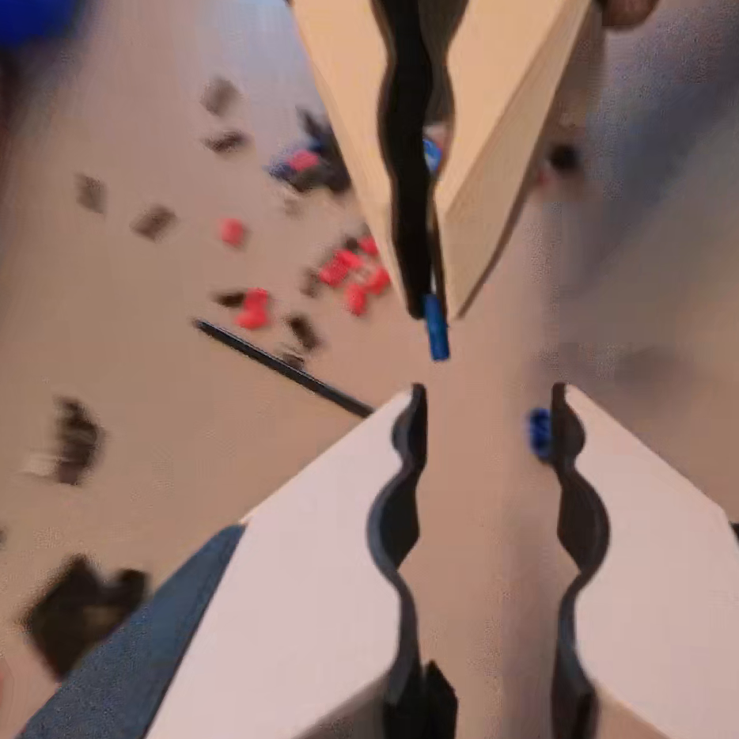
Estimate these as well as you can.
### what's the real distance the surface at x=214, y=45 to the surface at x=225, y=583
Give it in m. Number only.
0.323

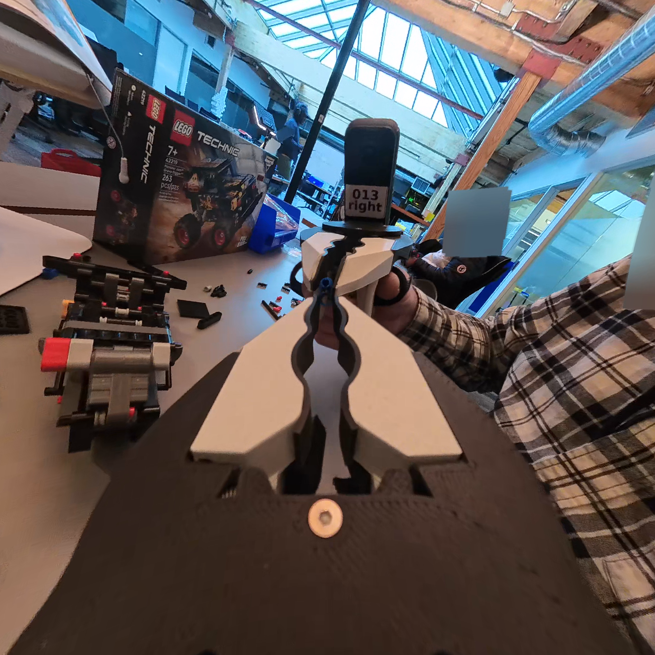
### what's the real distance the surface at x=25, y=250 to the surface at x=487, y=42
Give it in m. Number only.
4.697

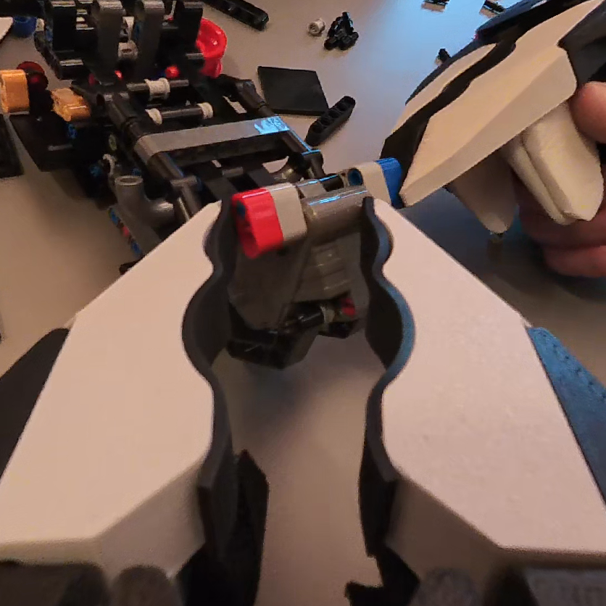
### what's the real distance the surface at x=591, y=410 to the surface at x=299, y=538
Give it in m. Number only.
0.125

